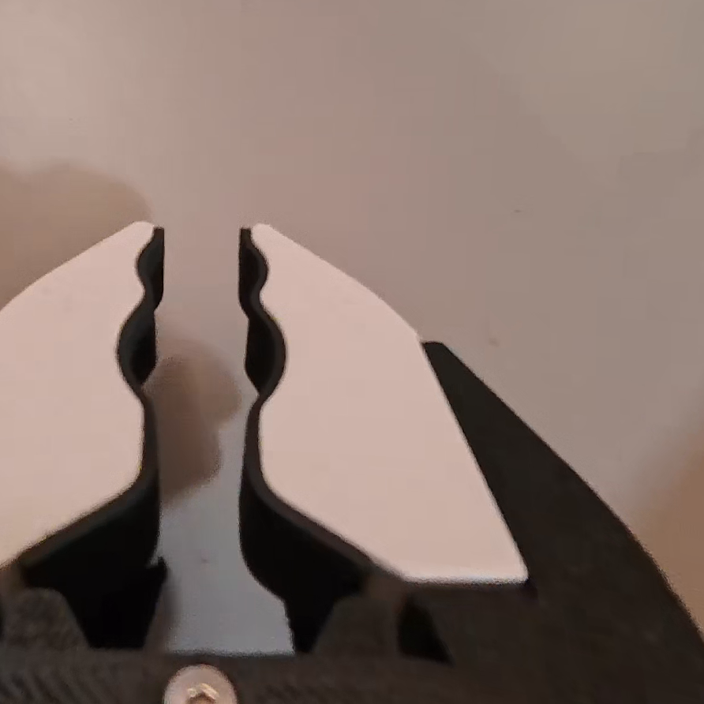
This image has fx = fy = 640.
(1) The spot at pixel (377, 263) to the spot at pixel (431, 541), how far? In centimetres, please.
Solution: Around 11.7 centimetres.
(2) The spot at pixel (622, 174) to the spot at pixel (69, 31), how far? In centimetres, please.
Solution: Around 17.8 centimetres.
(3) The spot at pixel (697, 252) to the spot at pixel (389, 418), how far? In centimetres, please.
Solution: Around 16.3 centimetres.
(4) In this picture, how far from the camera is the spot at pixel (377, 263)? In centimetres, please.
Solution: Around 18.3 centimetres.
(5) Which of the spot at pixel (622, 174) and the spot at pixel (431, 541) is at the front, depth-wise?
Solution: The spot at pixel (431, 541).
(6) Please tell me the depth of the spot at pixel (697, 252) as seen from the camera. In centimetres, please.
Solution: Around 21.5 centimetres.
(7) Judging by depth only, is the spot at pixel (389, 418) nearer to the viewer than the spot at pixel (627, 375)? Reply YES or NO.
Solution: YES.
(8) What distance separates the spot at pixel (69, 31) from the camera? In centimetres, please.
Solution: Around 17.2 centimetres.
